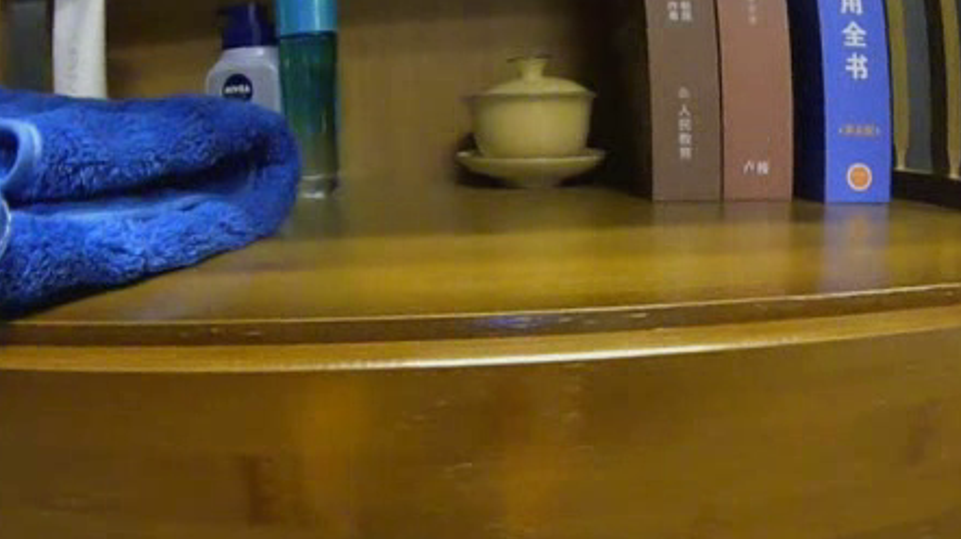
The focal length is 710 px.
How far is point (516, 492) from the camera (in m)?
0.137
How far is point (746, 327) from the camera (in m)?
0.140
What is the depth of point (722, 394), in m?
0.132
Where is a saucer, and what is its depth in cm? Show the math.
Position in the image: (531, 170)
Opposite edges: (468, 169), (594, 166)
Span in the image = sqrt((594 - 468)**2 + (169 - 166)**2) = 126 px
Actual span ~ 7.4 cm
Distance from the camera = focal length * actual span / span in the image = 710 * 7.4 / 126 = 41.7 cm
